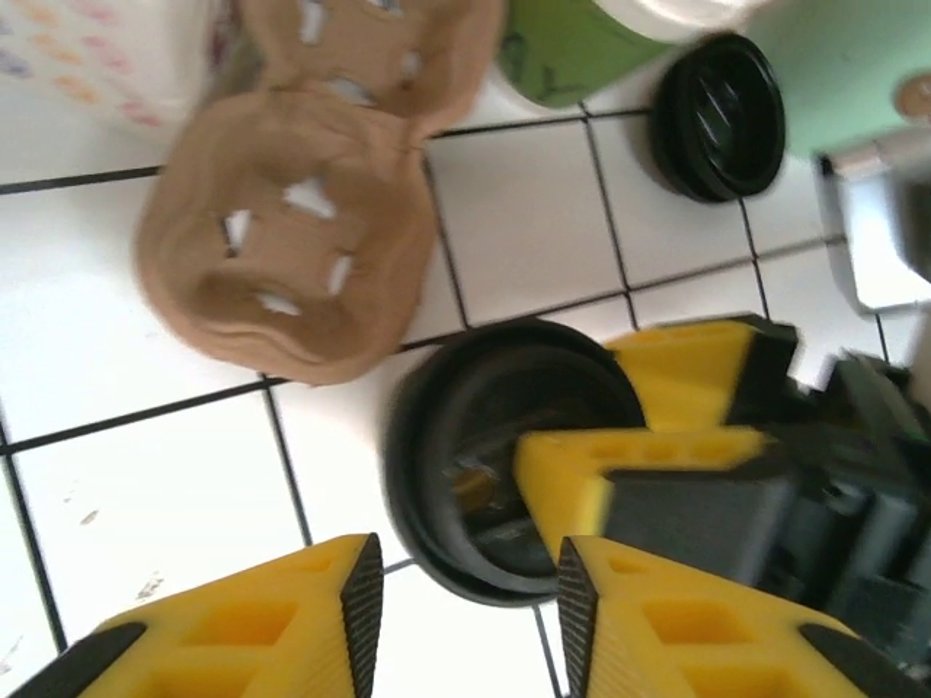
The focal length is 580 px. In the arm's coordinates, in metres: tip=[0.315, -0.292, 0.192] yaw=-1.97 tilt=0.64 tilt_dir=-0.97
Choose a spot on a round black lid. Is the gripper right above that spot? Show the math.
Round black lid: at (444, 420)
Spot straight below the gripper: (317, 452)
Gap right in the image ≈ 0.017 m
Gap up in the image ≈ 0.020 m
Image right, in the arm's axes = (cos(yaw), sin(yaw)) = (cos(-1.97), sin(-1.97)) = (-0.389, -0.921)
Image up, in the arm's axes = (-sin(yaw), cos(yaw)) = (0.921, -0.389)
Move = gap right × image right + gap up × image up = 0.017 × (-0.389, -0.921) + 0.020 × (0.921, -0.389) = (0.012, -0.023) m
New position = tip + move = (0.315, -0.292) + (0.012, -0.023) = (0.327, -0.315) m
Distance to move = √(0.012² + (-0.023)²) = 0.026 m
Lined up (within 0.02 m)? 0.026 ≥ 0.02, so no
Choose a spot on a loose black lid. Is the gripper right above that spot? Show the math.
Loose black lid: at (720, 114)
Spot straight below the gripper: (317, 452)
Gap right in the image ≈ 0.216 m
Gap up in the image ≈ 0.185 m
Image right, in the arm's axes = (cos(yaw), sin(yaw)) = (cos(-1.97), sin(-1.97)) = (-0.389, -0.921)
Image up, in the arm's axes = (-sin(yaw), cos(yaw)) = (0.921, -0.389)
Move = gap right × image right + gap up × image up = 0.216 × (-0.389, -0.921) + 0.185 × (0.921, -0.389) = (0.086, -0.271) m
New position = tip + move = (0.315, -0.292) + (0.086, -0.271) = (0.401, -0.563) m
Distance to move = √(0.086² + (-0.271)²) = 0.284 m
Lined up (within 0.02 m)? 0.284 ≥ 0.02, so no
